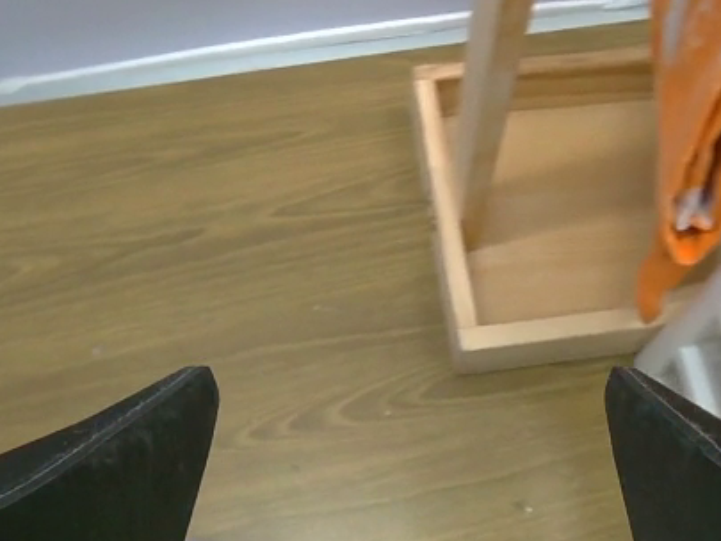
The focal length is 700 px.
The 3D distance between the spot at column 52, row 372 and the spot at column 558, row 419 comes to 0.35 m.
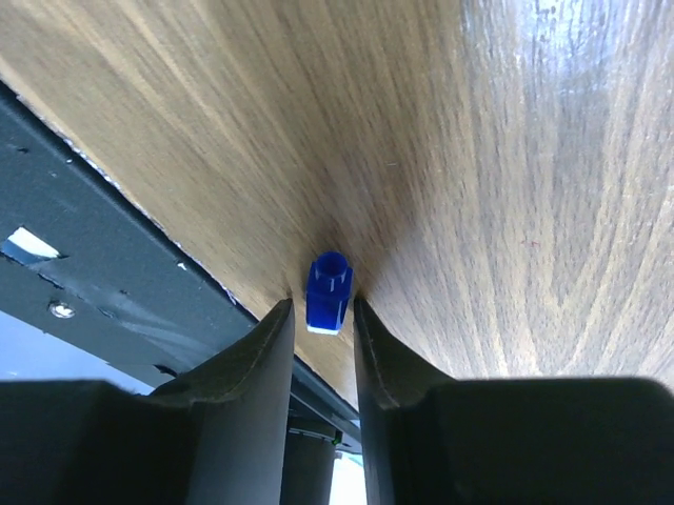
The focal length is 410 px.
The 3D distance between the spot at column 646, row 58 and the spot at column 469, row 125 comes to 0.03 m.
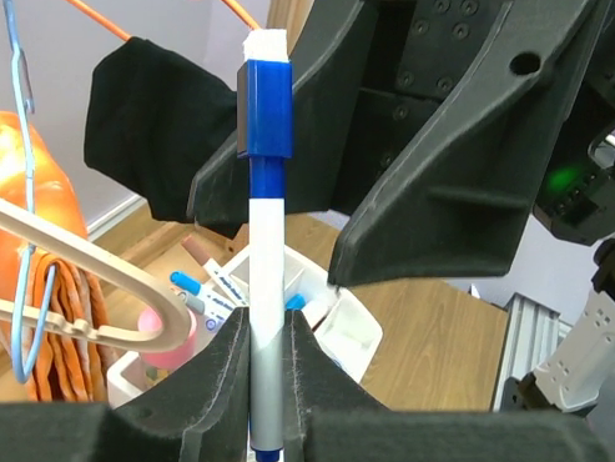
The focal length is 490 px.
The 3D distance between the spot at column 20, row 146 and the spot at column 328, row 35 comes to 0.39 m.
